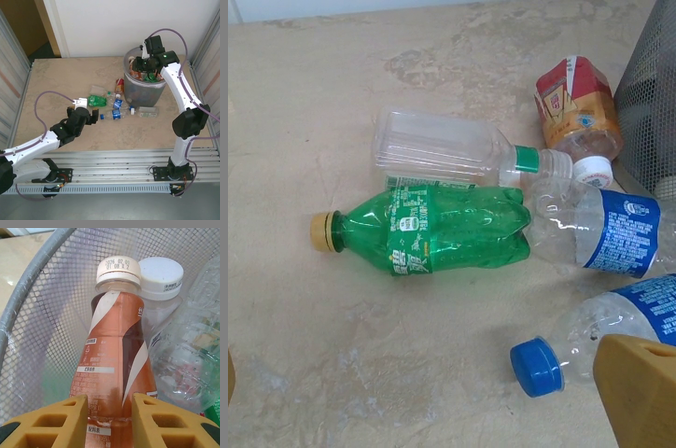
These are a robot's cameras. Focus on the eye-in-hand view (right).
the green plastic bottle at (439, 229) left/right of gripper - Right
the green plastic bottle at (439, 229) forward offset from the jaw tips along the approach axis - 15.9 centimetres
